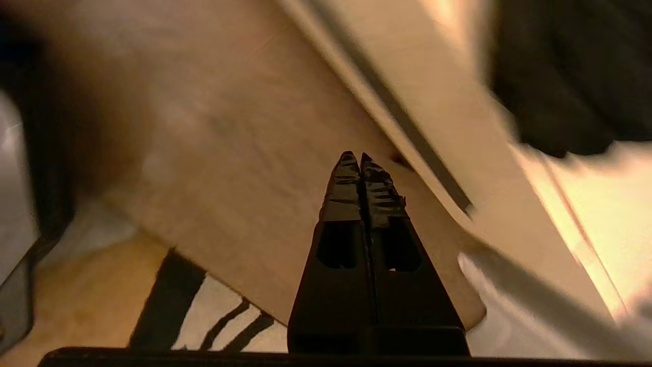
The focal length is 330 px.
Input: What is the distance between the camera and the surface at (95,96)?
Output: 53 cm
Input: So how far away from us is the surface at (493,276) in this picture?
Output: 76 cm
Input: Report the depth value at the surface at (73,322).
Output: 61 cm
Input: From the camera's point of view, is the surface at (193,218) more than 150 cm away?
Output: No
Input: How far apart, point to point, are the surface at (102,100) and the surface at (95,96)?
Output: 1 cm
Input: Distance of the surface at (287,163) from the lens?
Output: 64 cm
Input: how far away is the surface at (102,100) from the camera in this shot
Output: 53 cm
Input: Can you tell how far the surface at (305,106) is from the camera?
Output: 62 cm
